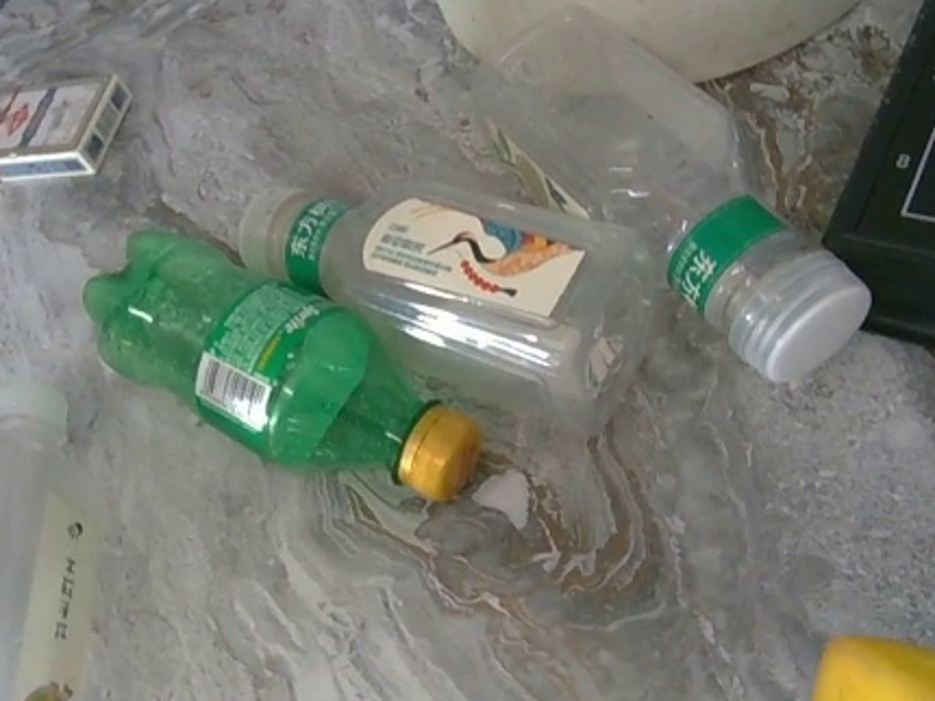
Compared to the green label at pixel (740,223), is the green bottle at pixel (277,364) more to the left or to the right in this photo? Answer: left
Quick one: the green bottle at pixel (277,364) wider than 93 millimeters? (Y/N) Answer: N
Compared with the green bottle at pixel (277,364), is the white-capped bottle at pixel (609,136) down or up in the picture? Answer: up
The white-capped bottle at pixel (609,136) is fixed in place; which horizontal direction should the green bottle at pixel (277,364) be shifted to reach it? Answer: right
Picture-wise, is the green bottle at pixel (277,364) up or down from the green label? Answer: down
